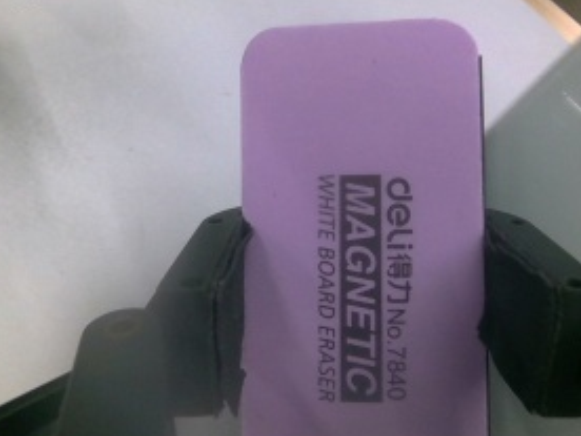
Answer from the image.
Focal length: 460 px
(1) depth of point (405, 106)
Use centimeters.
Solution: 8.7 centimeters
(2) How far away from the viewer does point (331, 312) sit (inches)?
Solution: 3.4 inches
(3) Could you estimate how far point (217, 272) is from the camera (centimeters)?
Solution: 7.4 centimeters
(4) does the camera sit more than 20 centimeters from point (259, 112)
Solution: no
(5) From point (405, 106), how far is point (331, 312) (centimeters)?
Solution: 4.2 centimeters
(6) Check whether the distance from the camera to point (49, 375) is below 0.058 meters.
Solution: no
